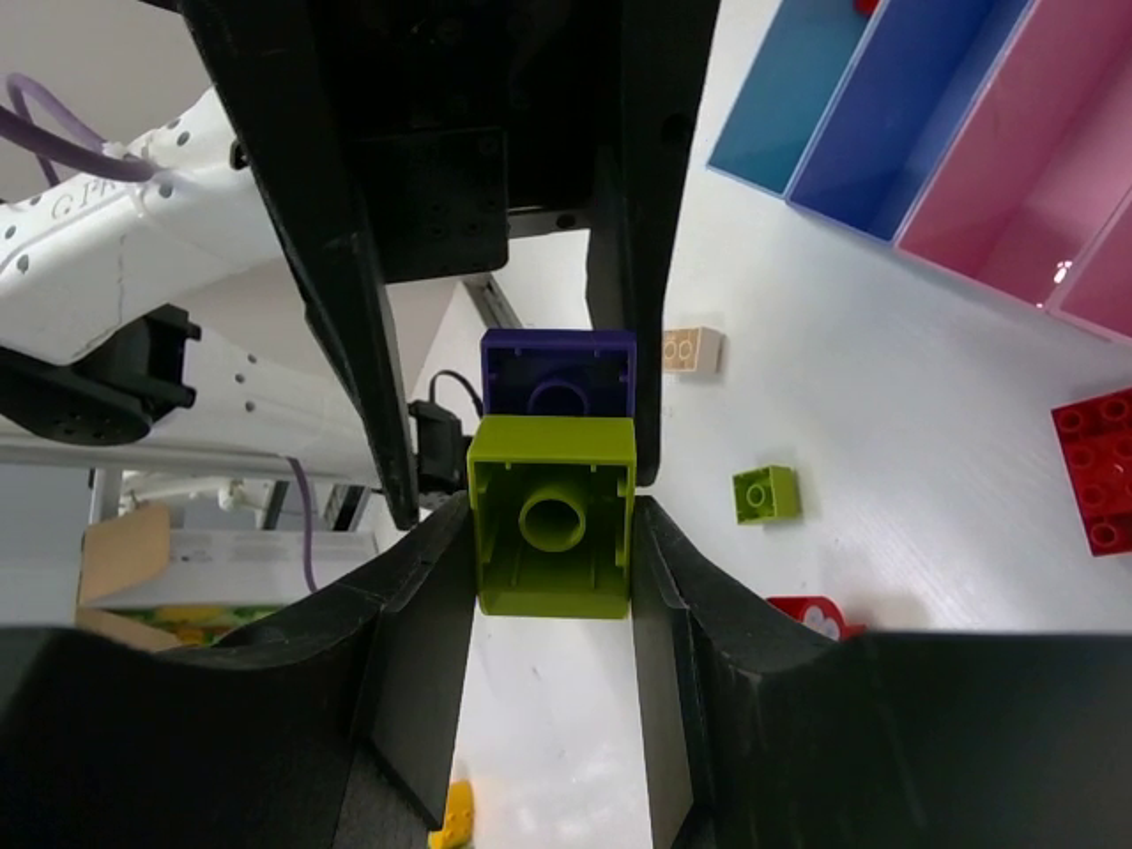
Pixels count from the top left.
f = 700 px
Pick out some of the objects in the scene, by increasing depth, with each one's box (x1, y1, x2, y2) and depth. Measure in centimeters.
- pink plastic bin: [897, 0, 1132, 336], 32.7 cm
- blue plastic bin: [789, 0, 1031, 241], 35.9 cm
- small green toy block: [732, 465, 801, 524], 41.7 cm
- cardboard box: [76, 504, 377, 651], 79.4 cm

